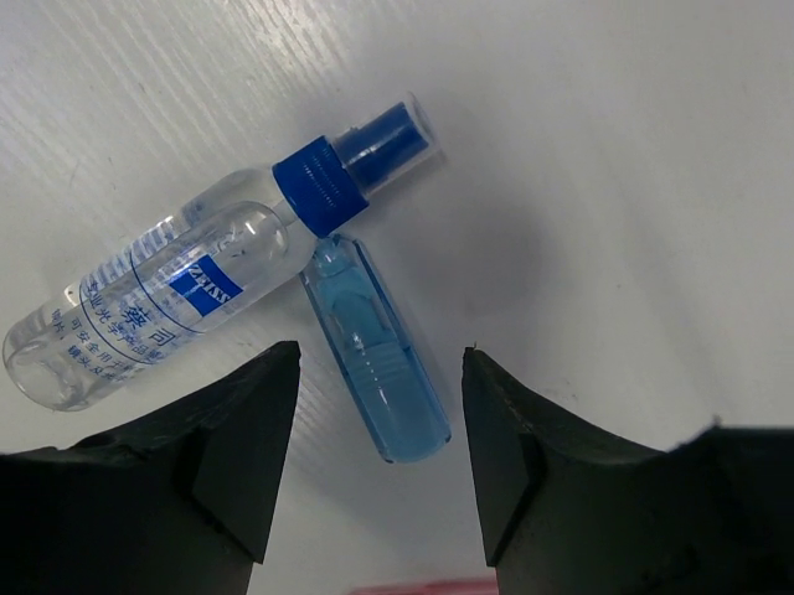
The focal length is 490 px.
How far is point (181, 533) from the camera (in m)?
0.073
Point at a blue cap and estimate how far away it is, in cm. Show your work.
Position in the image: (326, 180)
Opposite edges: (291, 206), (426, 123)
Apparent span = √((426 - 291)² + (206 - 123)²) = 158 px
True span ≈ 4.2 cm
Distance from the camera = focal length × true span / apparent span = 490 × 4.2 / 158 = 13.0 cm
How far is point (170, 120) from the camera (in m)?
0.137
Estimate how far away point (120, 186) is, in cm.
14.2
